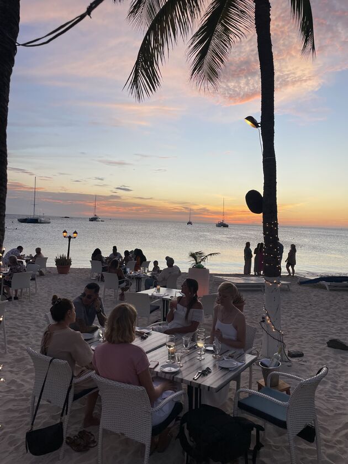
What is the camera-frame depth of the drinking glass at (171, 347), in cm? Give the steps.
Edges: (170, 335), (171, 362)
Real size across the line of sight ≈ 27.3 cm
Size in pixels = √((171 - 170)² + (362 - 335)²) = 27 px
Focal length ≈ 300 px
Depth = focal length × real size / size in pixels = 300 × 27.3 / 27 = 303.3 cm
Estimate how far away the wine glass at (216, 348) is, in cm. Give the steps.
Edges: (216, 338), (217, 358)
Real size across the line of sight ≈ 20.6 cm
Size in pixels = √((217 - 216)² + (358 - 338)²) = 20 px
Depth = focal length × real size / size in pixels = 300 × 20.6 / 20 = 309.0 cm
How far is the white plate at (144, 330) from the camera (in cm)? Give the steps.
Edges: (135, 330), (152, 330)
Real size across the line of sight ≈ 22.4 cm
Size in pixels = 152 - 135 = 17 px
Depth = focal length × real size / size in pixels = 300 × 22.4 / 17 = 395.3 cm
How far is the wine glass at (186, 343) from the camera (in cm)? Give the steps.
Edges: (186, 335), (186, 353)
Real size across the line of sight ≈ 18.4 cm
Size in pixels = 353 - 335 = 18 px
Depth = focal length × real size / size in pixels = 300 × 18.4 / 18 = 306.7 cm
